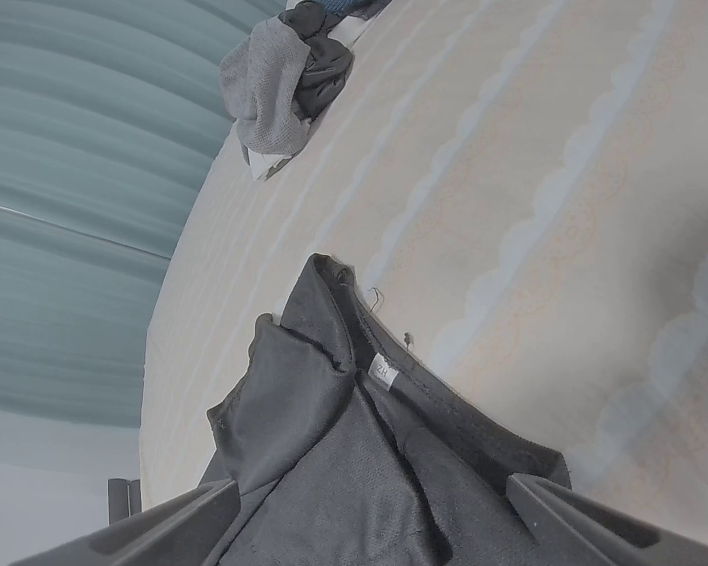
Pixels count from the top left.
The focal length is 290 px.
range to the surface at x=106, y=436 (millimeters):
1787
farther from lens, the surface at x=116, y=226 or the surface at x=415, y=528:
surface at x=116, y=226
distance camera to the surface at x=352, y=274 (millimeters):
206
